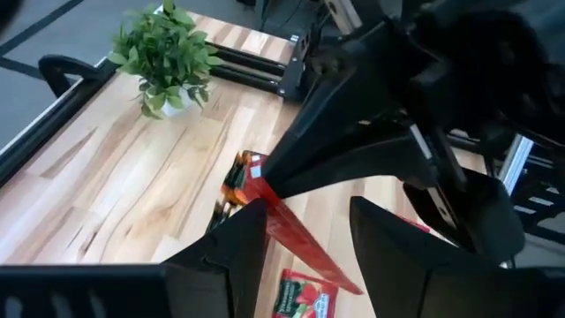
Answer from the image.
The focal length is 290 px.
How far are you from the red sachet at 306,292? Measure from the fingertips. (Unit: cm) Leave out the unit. 29.2
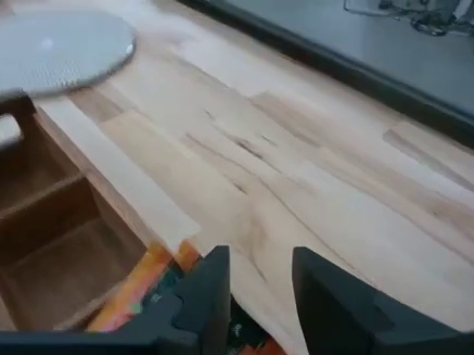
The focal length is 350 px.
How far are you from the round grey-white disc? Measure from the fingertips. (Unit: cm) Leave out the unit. 38.2
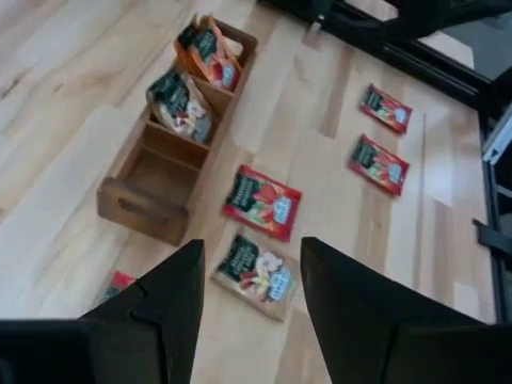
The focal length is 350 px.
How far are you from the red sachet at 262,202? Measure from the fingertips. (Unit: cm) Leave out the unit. 25.3
